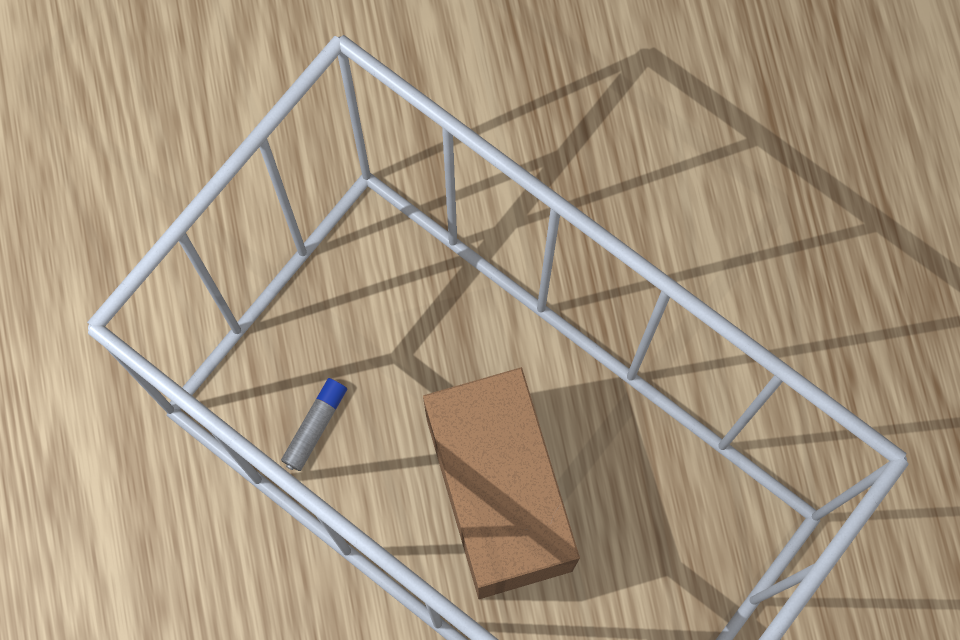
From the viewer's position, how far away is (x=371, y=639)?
0.779 metres

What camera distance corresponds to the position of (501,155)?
651 millimetres

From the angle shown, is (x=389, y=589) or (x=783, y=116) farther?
(x=783, y=116)

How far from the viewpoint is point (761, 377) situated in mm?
807

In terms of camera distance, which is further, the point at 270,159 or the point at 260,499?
the point at 260,499

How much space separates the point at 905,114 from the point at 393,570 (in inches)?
14.82

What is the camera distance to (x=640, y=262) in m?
0.641

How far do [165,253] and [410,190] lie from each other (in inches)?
8.13

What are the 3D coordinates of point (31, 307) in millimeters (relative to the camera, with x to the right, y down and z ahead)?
(-211, -6, 815)

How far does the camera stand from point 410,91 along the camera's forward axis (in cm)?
65.7

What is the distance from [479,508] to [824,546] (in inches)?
6.69

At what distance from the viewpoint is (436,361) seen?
809 millimetres

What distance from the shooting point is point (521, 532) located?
72.7 centimetres

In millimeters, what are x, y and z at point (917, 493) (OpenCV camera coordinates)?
(201, 80, 795)

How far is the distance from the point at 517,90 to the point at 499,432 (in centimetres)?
19.1

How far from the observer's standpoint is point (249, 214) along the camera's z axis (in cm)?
82.6

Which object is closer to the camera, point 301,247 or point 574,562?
point 574,562
